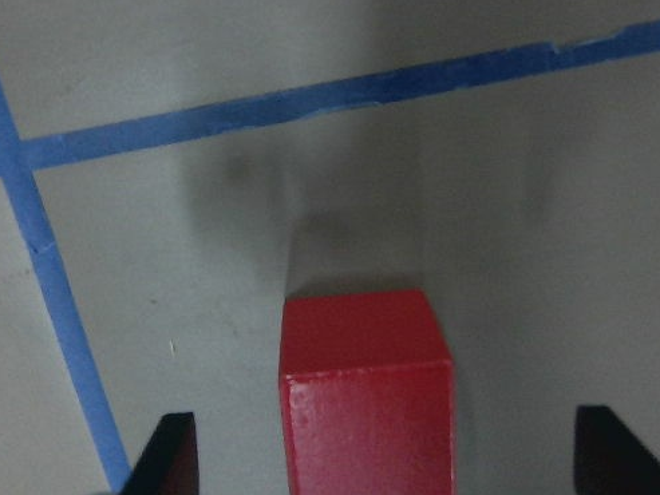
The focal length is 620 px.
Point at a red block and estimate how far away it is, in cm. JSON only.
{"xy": [366, 371], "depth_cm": 17.1}
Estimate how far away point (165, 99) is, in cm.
19.3
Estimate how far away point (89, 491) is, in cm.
23.5
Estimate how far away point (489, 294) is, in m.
0.22
